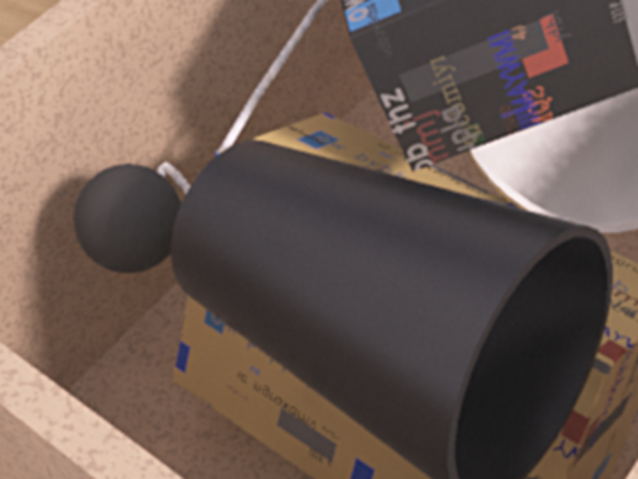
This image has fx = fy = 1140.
Q: Camera-wise, the ball near [126, 217] or the cup near [403, 304], which is closer?
A: I'd say the cup.
Q: How far is the spot at [169, 227] from where the picture was taken (mm)? Roughly is fine.
A: The camera is 401 mm from the spot at [169, 227].
Q: What's the 3D distance the ball near [126, 217] to the spot at [525, 474] (mm)? Roughly is fine.
A: My estimate is 156 mm.
Q: What's the distance to the spot at [525, 474] from the camera position (mm)? Roughly is fine.
A: Looks like 336 mm.
Q: How much distance separates the camera from the spot at [474, 469] (mm)? Roughly is fine.
A: 331 mm, roughly.
Q: what depth is the spot at [181, 94] at
In mm, please. Roughly is fine.
A: It's roughly 468 mm from the lens.
